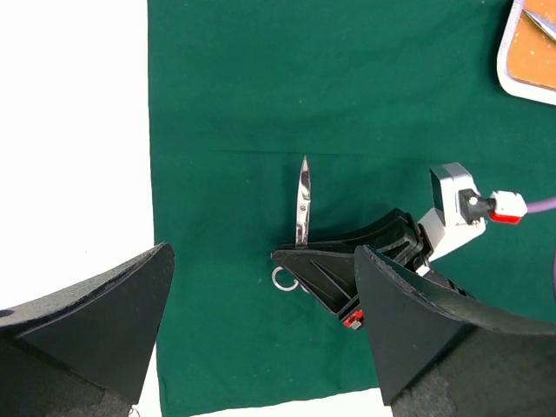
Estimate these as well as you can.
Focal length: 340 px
Operator: Under 10 cm from my fingertips to the scissors at pixel (304,188)? Answer yes or no.
Robot: No
